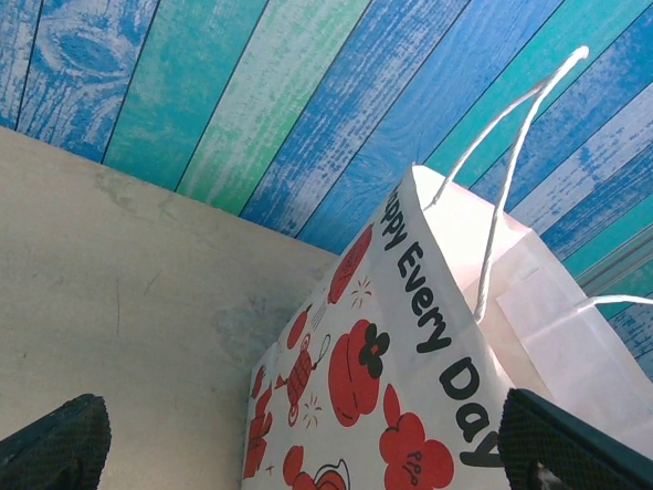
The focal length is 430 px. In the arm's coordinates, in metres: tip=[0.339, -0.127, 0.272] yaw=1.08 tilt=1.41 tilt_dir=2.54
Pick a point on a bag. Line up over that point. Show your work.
Bag: at (379, 389)
Where the gripper would land: below the picture
Error right in the picture ≈ 0.084 m
Error up in the picture ≈ 0.077 m
Picture right, in the arm's axes = (cos(yaw), sin(yaw)) = (cos(1.08), sin(1.08)) = (0.471, 0.882)
Picture up, in the arm's axes = (-sin(yaw), cos(yaw)) = (-0.882, 0.471)
Move = error right · picture right + error up · picture up = 0.084 · (0.471, 0.882) + 0.077 · (-0.882, 0.471) = (-0.028, 0.110) m
Target = tip + move = (0.339, -0.127) + (-0.028, 0.110) = (0.311, -0.017) m
Distance to move = √((-0.028)² + 0.110²) = 0.114 m
Lined up before moving (within 0.02 m)? 0.114 ≥ 0.02, so no
